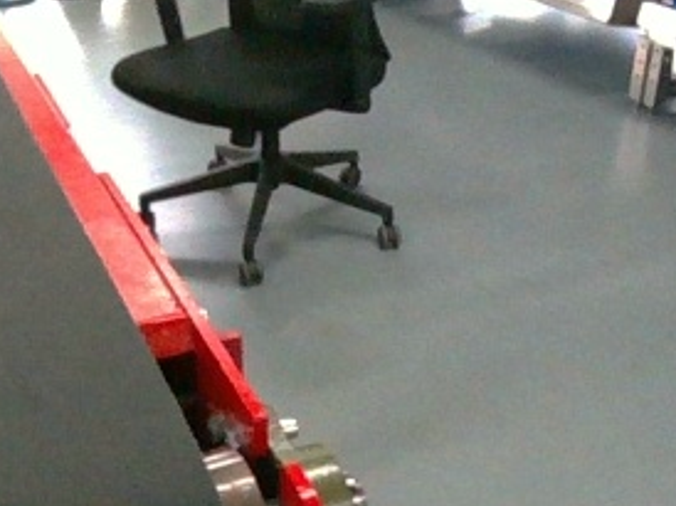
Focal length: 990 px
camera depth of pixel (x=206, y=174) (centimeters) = 246.3
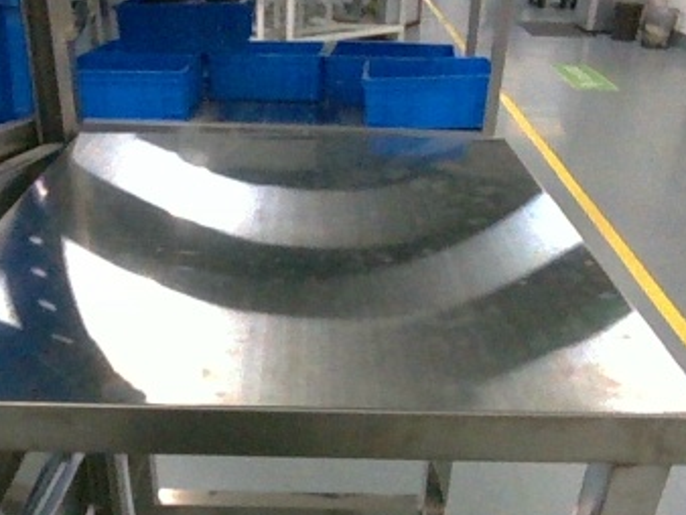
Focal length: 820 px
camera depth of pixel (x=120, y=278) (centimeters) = 65.9
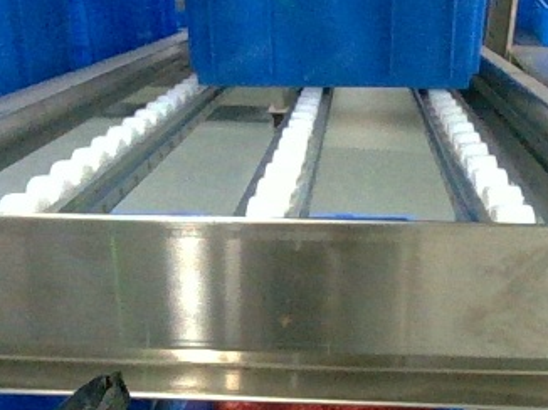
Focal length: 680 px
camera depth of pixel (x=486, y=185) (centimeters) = 43.7
